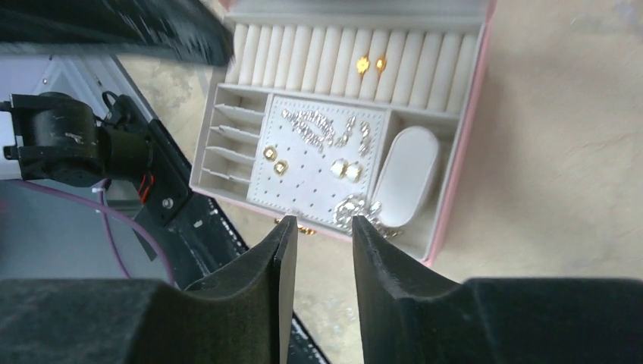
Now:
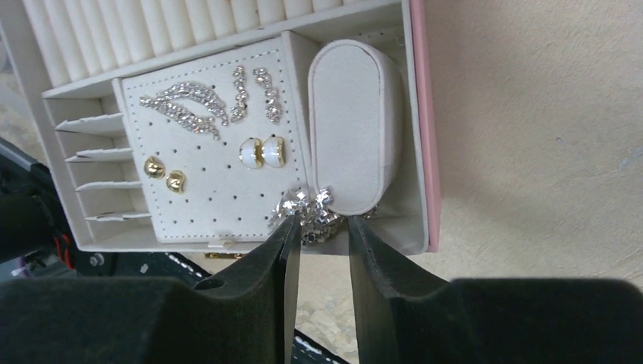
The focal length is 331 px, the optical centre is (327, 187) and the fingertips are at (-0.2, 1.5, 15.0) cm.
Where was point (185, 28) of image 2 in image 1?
[327, 82]
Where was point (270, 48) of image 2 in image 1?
[376, 114]
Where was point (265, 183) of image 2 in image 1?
[339, 188]
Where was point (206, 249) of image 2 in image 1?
[277, 217]
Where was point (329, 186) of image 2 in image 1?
[381, 202]
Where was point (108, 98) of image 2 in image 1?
[249, 100]
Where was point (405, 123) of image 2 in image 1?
[437, 185]
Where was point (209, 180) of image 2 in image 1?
[303, 174]
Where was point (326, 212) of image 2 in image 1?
[372, 218]
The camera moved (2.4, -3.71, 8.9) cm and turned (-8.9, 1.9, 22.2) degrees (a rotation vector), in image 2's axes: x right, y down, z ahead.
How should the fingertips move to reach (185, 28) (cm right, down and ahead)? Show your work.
Match in image 1: (327, 82)
Lens distortion: small
Corrected for the turn = (327, 82) rotated by (8.9, -1.9, -22.2) degrees = (263, 34)
Disparity in x = 263 - 185 = 78 px
Pixels from centre = 263 - 327 = -64 px
Depth = (focal length * move right - pixels from centre * move ahead) / disparity = (331 * 2.4 - (-64) * 8.9) / 78 = (794.4 - (-569.6)) / 78 = 1364 / 78 = 17.5 cm
Right of the camera ~ -7.6 cm
Down from the camera ~ -8.5 cm
Offset = (right, down, depth) - fingertips = (-7.6, -8.5, 17.5) - (-0.2, 1.5, 15.0) = (-7.4, -10.0, 2.5) cm
Is that point where the fingertips would close? no
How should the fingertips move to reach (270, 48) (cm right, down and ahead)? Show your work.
Match in image 1: (376, 114)
Lens distortion: small
Corrected for the turn = (376, 114) rotated by (8.9, -1.9, -22.2) degrees = (324, 47)
Disparity in x = 324 - 270 = 54 px
Pixels from centre = 324 - 327 = -3 px
Depth = (focal length * move right - pixels from centre * move ahead) / disparity = (331 * 2.4 - (-3) * 8.9) / 54 = (794.4 - (-26.7)) / 54 = 821.1 / 54 = 15.2 cm
Right of the camera = (x - centre x) * depth / focal length = (270 - 327) * 15.2 / 331 = -2.6 cm
Down from the camera = (y - centre y) * depth / focal length = (48 - 187) * 15.2 / 331 = -6.4 cm
Offset = (right, down, depth) - fingertips = (-2.6, -6.4, 15.2) - (-0.2, 1.5, 15.0) = (-2.4, -7.9, 0.2) cm
Is that point where the fingertips would close? no
